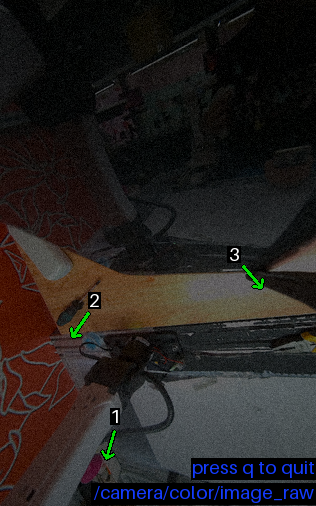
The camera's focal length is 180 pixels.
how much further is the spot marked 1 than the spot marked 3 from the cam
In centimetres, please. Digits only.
32.6
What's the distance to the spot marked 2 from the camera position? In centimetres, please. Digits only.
54.7
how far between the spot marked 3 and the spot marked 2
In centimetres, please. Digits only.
51.1
